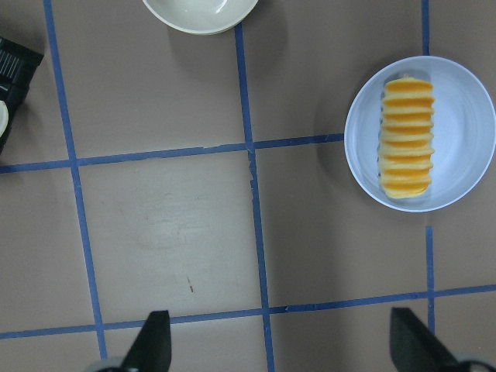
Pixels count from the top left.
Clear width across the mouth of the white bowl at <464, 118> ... 188 millimeters
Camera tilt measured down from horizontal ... 82°
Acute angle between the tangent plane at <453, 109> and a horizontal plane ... 7°
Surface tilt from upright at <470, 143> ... 52°
